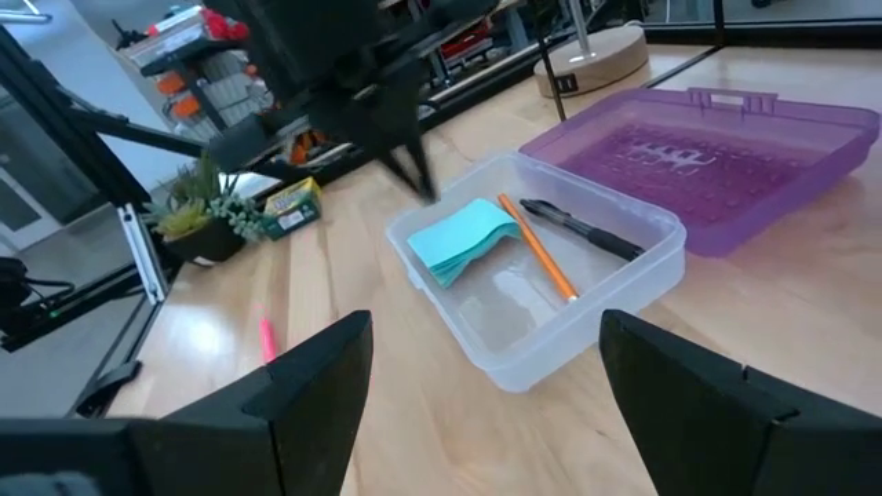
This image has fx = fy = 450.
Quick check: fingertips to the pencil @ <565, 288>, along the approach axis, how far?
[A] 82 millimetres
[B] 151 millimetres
B
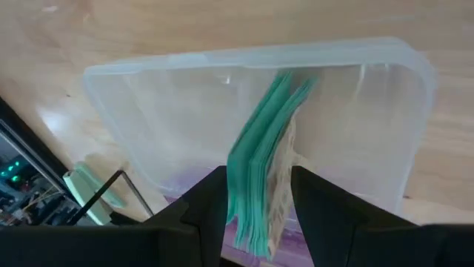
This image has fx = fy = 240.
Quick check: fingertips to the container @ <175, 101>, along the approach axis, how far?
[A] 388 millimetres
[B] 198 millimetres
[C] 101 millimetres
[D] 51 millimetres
C
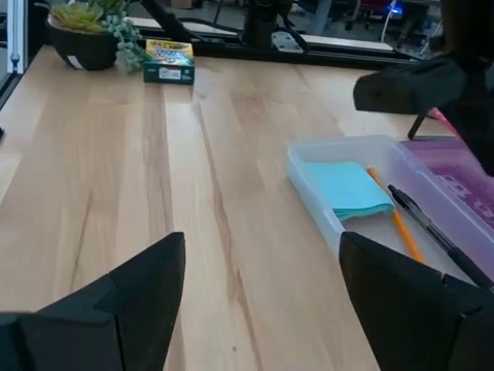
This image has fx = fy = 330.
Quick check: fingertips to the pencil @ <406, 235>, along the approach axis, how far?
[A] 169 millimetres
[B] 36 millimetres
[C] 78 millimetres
A
